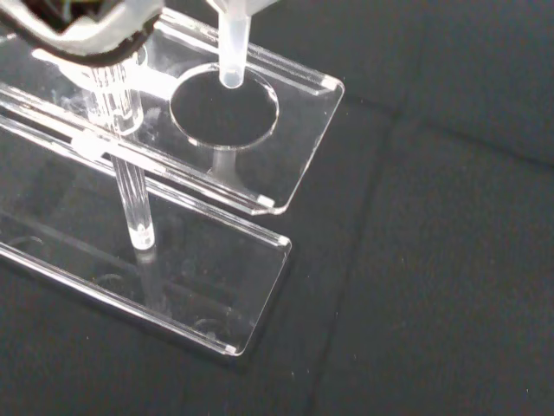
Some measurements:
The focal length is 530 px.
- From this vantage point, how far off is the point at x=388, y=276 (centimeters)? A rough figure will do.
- Around 41 centimeters
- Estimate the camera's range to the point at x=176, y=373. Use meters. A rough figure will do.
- Around 0.35 meters
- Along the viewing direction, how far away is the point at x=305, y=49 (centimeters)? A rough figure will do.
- Around 51 centimeters
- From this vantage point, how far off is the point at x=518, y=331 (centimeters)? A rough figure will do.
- Around 40 centimeters
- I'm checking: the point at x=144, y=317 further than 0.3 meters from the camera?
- Yes
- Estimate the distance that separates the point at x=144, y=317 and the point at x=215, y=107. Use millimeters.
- Around 194 millimeters
